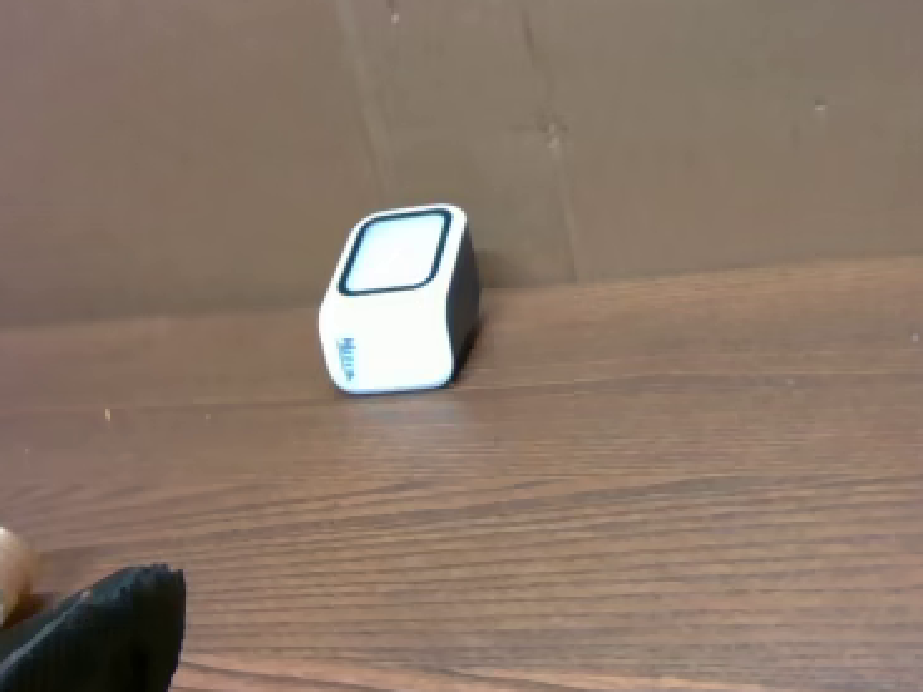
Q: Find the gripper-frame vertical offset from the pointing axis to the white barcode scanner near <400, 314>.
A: Down: 143 millimeters
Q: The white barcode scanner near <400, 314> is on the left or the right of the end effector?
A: Left
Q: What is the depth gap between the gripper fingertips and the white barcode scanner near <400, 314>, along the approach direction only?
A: 398 millimeters
